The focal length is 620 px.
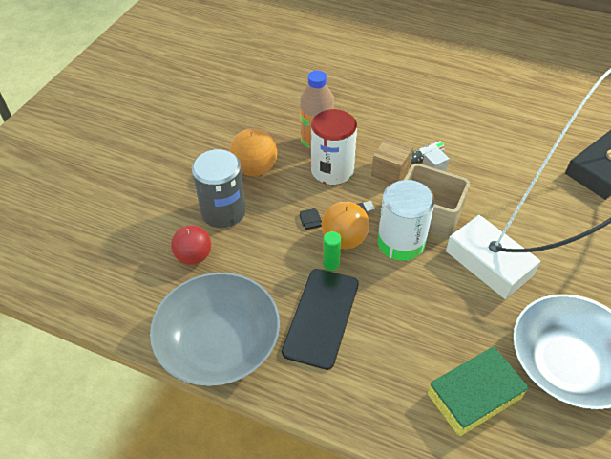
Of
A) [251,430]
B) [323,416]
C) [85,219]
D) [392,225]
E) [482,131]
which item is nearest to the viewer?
[323,416]

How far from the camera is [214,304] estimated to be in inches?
35.42

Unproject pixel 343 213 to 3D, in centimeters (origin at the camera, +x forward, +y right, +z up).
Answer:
(93.2, 5.7, 2.4)

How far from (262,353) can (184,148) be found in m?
0.452

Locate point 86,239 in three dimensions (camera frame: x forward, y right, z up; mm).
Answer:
(991, -349, -16)

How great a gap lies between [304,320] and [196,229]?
0.702ft

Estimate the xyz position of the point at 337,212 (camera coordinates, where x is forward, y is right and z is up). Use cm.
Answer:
(93.5, 4.8, 2.5)

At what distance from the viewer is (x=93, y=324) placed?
0.892m

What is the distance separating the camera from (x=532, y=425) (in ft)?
2.601

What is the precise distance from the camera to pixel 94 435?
1.423 metres

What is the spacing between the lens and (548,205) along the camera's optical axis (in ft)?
3.373

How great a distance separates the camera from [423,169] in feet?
3.277

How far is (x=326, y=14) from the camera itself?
4.566ft

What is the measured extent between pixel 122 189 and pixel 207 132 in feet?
0.636

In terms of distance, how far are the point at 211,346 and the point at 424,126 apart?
57.6 cm

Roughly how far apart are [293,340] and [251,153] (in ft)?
1.077

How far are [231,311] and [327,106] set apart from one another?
1.233ft

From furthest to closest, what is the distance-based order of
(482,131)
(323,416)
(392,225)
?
(482,131), (392,225), (323,416)

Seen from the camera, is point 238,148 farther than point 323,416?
Yes

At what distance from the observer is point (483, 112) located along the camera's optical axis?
1.177 metres

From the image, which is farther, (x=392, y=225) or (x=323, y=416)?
(x=392, y=225)

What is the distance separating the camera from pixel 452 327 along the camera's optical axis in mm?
884

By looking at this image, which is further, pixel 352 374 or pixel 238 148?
pixel 238 148
